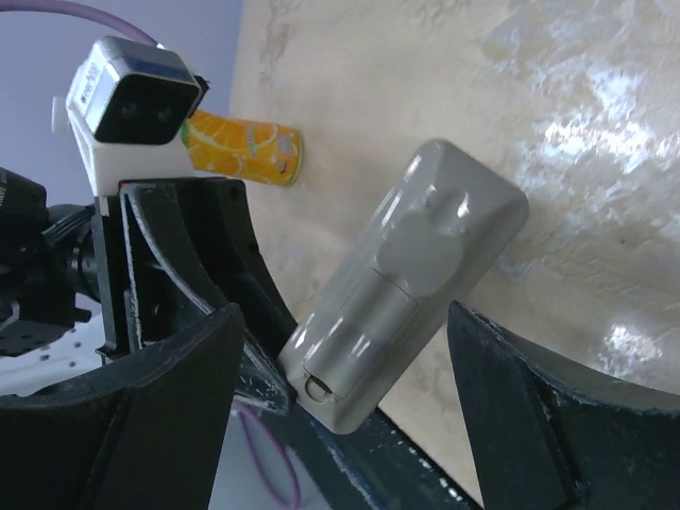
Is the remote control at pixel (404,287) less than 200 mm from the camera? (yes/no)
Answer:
Yes.
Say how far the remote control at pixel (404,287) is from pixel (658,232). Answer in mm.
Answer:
Straight-line distance, the remote control at pixel (404,287) to pixel (658,232): 115 mm.
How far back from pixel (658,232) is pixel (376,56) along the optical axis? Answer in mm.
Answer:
The distance from the camera to pixel (376,56) minus the distance to pixel (658,232) comes out to 166 mm.
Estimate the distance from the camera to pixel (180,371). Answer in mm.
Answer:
The distance between the lens and pixel (180,371) is 92 mm.
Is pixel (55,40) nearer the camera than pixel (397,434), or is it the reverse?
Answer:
Of pixel (55,40) and pixel (397,434), the camera is closer to pixel (397,434).
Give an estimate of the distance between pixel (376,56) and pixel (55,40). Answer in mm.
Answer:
The straight-line distance between pixel (376,56) and pixel (55,40) is 461 mm.
